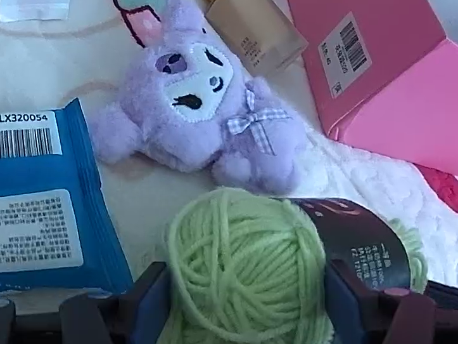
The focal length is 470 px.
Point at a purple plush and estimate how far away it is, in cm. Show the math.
Pixel: (189, 107)
Opposite edges: (128, 68), (296, 179)
Span in pixels = √((296 - 128)² + (179 - 68)²) = 201 px
True span ≈ 9.8 cm
Depth = focal length · true span / span in pixels = 470 · 9.8 / 201 = 22.9 cm
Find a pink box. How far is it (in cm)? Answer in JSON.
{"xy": [428, 67], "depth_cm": 25.4}
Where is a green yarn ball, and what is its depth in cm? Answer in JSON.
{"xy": [245, 259], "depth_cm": 13.5}
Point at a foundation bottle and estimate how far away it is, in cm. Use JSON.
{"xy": [248, 21], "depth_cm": 30.0}
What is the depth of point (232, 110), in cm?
22.2
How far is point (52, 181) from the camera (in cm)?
16.4
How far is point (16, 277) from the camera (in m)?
0.14
